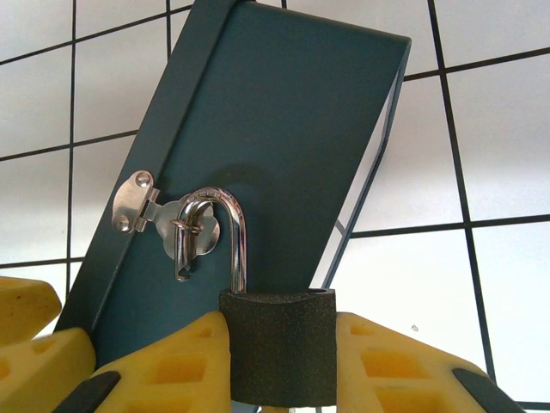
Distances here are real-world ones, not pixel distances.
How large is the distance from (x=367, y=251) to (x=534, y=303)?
0.309 ft

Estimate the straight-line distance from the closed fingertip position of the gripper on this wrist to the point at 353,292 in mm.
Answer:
132

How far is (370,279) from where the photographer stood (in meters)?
0.213

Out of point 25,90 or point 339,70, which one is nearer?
point 339,70

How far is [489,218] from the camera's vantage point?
0.654 feet

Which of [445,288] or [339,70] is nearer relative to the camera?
[339,70]

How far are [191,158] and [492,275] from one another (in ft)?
0.601

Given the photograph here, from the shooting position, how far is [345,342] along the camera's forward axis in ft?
0.240

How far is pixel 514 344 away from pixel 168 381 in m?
0.198

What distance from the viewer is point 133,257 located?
113 millimetres

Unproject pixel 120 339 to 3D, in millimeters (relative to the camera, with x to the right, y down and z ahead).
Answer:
(-52, 43, 113)

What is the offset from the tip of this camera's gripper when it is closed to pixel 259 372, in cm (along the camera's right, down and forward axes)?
(-0.6, 0.6, -0.9)

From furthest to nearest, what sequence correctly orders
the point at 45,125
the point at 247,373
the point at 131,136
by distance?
the point at 45,125 > the point at 131,136 > the point at 247,373

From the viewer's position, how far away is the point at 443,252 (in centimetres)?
20.4

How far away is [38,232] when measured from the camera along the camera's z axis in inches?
11.53

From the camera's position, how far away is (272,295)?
9.1 cm

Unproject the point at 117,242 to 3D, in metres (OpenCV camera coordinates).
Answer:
(-0.052, 0.011, 0.112)

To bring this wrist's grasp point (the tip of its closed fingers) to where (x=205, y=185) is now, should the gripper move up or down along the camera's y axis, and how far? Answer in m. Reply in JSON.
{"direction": "up", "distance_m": 0.042}

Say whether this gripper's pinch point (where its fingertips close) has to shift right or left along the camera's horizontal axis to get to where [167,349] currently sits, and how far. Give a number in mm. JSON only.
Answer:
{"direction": "left", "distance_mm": 25}

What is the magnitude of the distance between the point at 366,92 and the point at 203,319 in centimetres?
8.1

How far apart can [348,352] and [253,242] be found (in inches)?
1.82

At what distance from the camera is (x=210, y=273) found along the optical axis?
108 millimetres

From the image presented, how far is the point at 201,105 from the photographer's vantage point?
115mm

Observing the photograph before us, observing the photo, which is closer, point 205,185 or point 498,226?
point 205,185

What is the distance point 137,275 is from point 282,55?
87mm

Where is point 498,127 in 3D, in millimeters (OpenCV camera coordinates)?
(136, -50, 204)

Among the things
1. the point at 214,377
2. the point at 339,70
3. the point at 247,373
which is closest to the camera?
the point at 214,377
